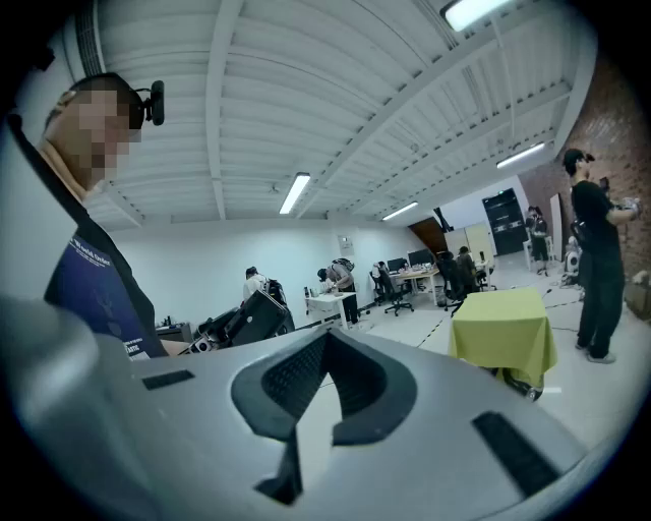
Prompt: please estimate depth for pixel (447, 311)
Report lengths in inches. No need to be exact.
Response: It's 96 inches away.

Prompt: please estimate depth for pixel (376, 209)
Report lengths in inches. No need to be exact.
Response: It's 188 inches away.

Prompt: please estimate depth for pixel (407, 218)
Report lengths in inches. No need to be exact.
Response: It's 206 inches away.

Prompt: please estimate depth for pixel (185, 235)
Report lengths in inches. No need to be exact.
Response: It's 101 inches away.

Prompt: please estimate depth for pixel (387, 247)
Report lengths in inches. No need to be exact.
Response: It's 204 inches away.

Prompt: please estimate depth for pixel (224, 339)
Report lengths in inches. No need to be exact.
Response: It's 11 inches away.

